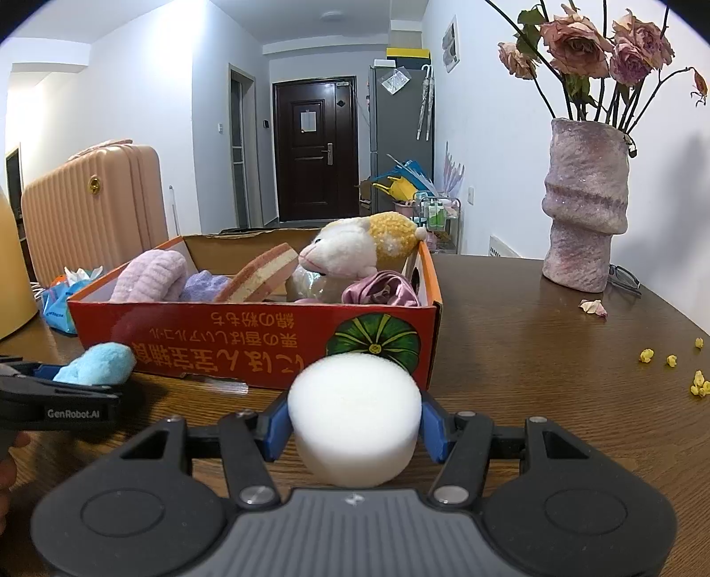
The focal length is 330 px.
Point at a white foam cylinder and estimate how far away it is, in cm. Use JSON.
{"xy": [353, 405], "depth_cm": 11.9}
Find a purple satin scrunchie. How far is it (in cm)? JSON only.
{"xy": [385, 287], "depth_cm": 25.1}
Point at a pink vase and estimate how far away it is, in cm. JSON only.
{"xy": [585, 201], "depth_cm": 33.8}
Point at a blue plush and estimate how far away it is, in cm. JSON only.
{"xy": [107, 363], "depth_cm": 19.1}
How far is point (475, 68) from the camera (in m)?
1.241
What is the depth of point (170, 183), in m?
2.348
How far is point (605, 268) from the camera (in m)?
0.377
